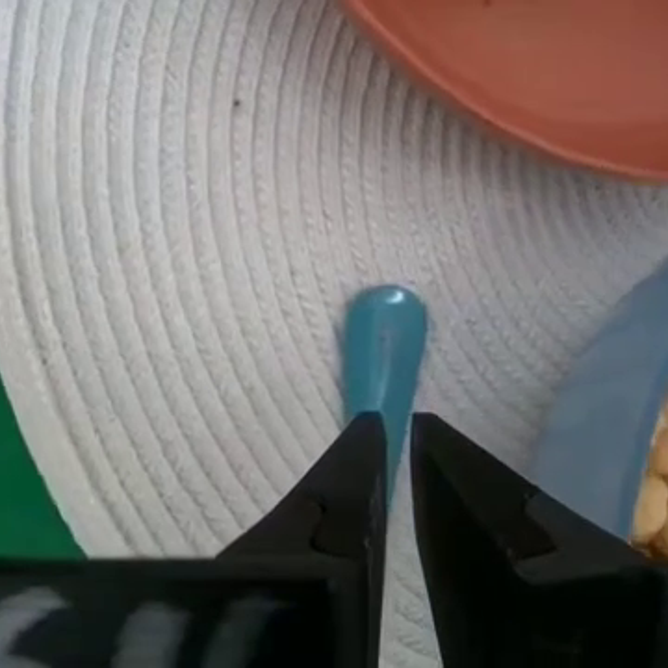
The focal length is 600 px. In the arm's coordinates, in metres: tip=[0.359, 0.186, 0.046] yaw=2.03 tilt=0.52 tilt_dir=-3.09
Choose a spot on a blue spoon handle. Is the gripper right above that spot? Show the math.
Blue spoon handle: pixel (385, 334)
Spot straight below the gripper: (337, 429)
Error right in the picture ≈ 0.011 m
Error up in the picture ≈ 0.024 m
Picture right, in the arm's axes = (cos(yaw), sin(yaw)) = (cos(2.03), sin(2.03)) = (-0.443, 0.896)
Picture up, in the arm's axes = (-sin(yaw), cos(yaw)) = (-0.896, -0.443)
Move = error right * picture right + error up * picture up = 0.011 * (-0.443, 0.896) + 0.024 * (-0.896, -0.443) = (-0.026, -0.001) m
Target = tip + move = (0.359, 0.186) + (-0.026, -0.001) = (0.333, 0.185) m
Length of the move = sqrt((-0.026)^2 + (-0.001)^2) = 0.026 m
Lined up (within 0.02 m)? 0.026 >= 0.02, so no
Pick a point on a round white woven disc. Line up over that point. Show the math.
Round white woven disc: pixel (219, 175)
Spot straight below the gripper: (337, 429)
Error right in the picture ≈ -0.031 m
Error up in the picture ≈ 0.063 m
Picture right, in the arm's axes = (cos(yaw), sin(yaw)) = (cos(2.03), sin(2.03)) = (-0.443, 0.896)
Picture up, in the arm's axes = (-sin(yaw), cos(yaw)) = (-0.896, -0.443)
Move = error right * picture right + error up * picture up = -0.031 * (-0.443, 0.896) + 0.063 * (-0.896, -0.443) = (-0.043, -0.056) m
Target = tip + move = (0.359, 0.186) + (-0.043, -0.056) = (0.316, 0.130) m
Length of the move = sqrt((-0.043)^2 + (-0.056)^2) = 0.071 m
Lined up before moving (within 0.02 m)? 0.071 >= 0.02, so no
